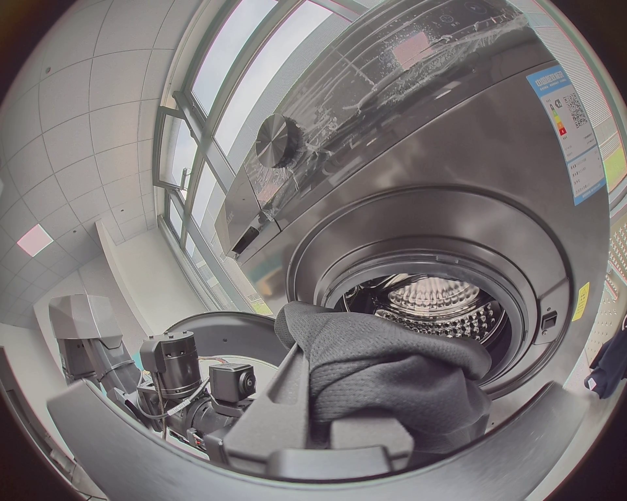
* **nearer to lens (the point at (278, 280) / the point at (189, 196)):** The point at (278, 280)
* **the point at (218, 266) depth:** 91 in
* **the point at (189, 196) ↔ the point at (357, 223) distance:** 103 in
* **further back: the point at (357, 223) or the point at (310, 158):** The point at (357, 223)
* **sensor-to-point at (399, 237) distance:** 6 in
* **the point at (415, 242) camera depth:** 6 in
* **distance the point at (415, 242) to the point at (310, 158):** 5 in
